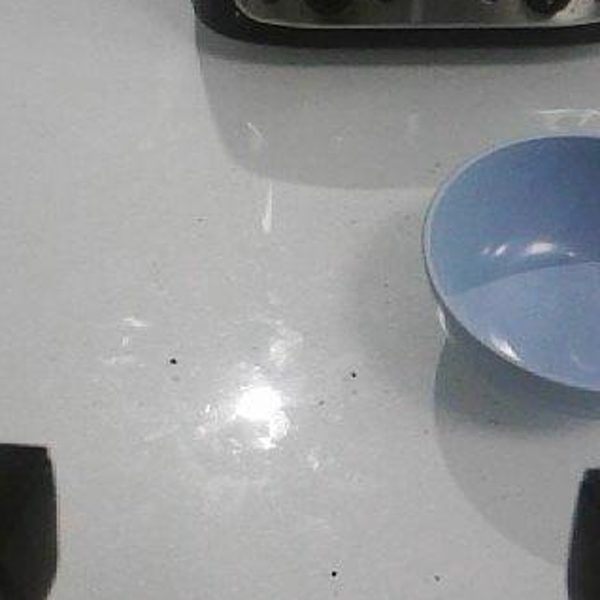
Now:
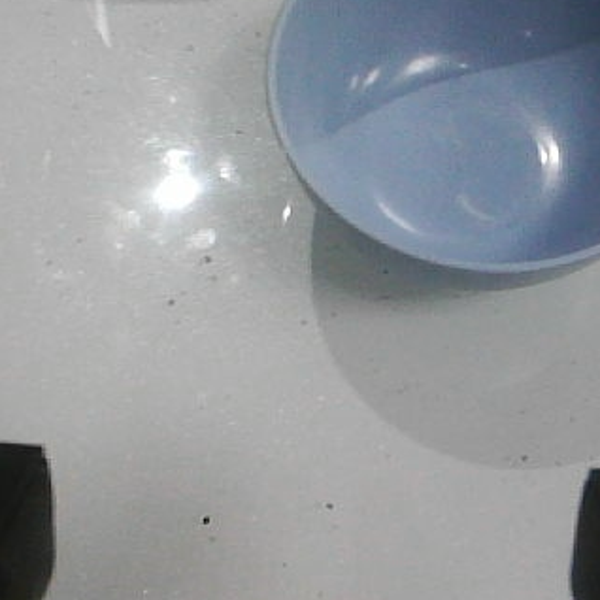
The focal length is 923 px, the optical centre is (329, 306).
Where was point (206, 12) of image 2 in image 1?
[368, 198]
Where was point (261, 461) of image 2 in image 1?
[381, 534]
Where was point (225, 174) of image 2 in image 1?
[373, 314]
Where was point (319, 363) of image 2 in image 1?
[436, 464]
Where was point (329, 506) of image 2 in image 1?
[436, 578]
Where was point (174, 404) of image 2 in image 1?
[315, 480]
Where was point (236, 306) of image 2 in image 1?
[372, 412]
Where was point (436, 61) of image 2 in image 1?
[551, 247]
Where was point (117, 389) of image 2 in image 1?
[271, 462]
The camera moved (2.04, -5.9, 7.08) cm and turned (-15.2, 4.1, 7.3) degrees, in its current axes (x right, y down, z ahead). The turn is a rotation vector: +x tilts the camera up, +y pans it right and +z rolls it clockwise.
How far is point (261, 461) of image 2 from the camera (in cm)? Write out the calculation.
Same point in image 1: (381, 534)
Lens distortion: small
Corrected for the turn = (381, 534) rotated by (15.2, -4.1, -7.3) degrees = (326, 281)
Disparity in y = 281 - 461 = -180 px
Pixels from centre = 281 - 306 = -25 px
Depth = (focal length * move down - pixels from centre * move ahead) / disparity = (923 * (-5.9) - (-25) * 7.08) / (-180) = (-5445.7 - (-177)) / (-180) = -5268.7 / (-180) = 29.3 cm
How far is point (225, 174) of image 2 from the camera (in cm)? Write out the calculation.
Same point in image 1: (373, 314)
Lens distortion: small
Corrected for the turn = (373, 314) rotated by (15.2, -4.1, -7.3) degrees = (292, 63)
Disparity in y = 63 - 174 = -111 px
Pixels from centre = 63 - 306 = -243 px
Depth = (focal length * move down - pixels from centre * move ahead) / disparity = (923 * (-5.9) - (-243) * 7.08) / (-111) = (-5445.7 - (-1720.44)) / (-111) = -3725.26 / (-111) = 33.6 cm
